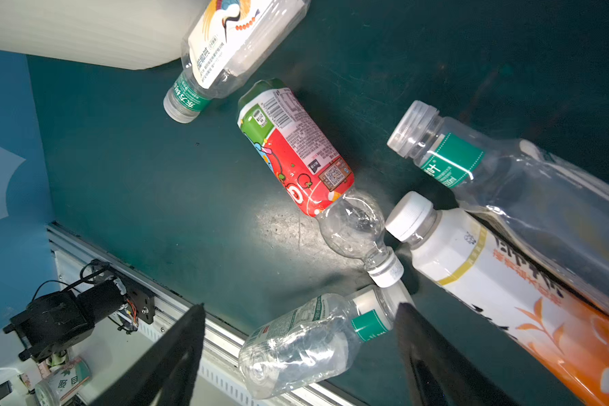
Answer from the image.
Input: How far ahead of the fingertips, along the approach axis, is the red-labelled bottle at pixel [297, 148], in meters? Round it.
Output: 0.13
